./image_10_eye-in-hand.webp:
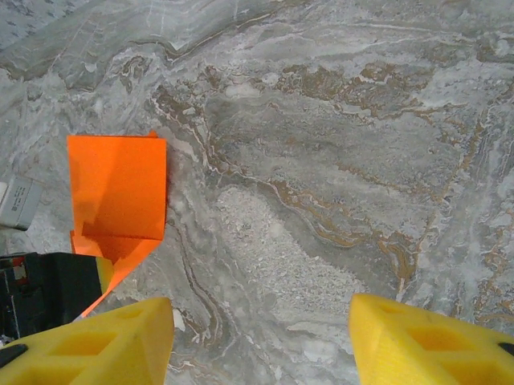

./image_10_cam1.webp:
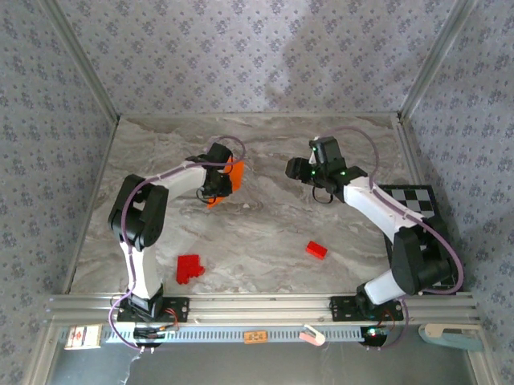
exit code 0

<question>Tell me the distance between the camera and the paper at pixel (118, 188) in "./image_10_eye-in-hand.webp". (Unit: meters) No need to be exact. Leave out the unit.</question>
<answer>0.32</answer>
